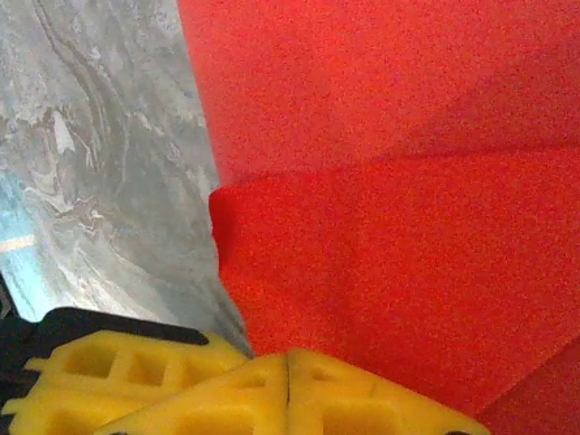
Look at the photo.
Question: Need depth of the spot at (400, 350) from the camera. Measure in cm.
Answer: roughly 8.9 cm

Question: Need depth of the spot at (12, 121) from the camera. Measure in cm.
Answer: roughly 25.7 cm

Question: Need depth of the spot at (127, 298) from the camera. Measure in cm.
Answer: roughly 19.2 cm

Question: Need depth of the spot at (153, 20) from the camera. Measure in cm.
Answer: roughly 12.4 cm

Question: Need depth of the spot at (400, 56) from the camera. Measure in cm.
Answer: roughly 7.4 cm

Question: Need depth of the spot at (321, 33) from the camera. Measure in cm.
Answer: roughly 8.4 cm

